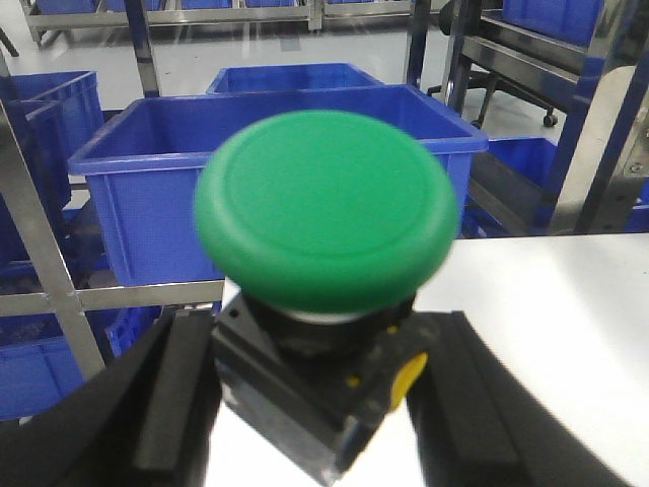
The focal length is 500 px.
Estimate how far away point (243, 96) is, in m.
0.85
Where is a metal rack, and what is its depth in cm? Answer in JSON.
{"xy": [598, 83], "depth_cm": 53.8}
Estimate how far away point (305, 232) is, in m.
0.08
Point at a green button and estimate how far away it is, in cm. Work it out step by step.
Location: (328, 212)
Edges: (195, 211), (456, 211)
Apparent size = 456 - 195 = 261 px
True size ≈ 4.4 cm
Depth = focal length × true size / apparent size = 500 × 4.4 / 261 = 8.4 cm
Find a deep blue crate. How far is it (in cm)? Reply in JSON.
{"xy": [332, 75], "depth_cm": 123.7}
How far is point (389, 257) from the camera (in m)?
0.08
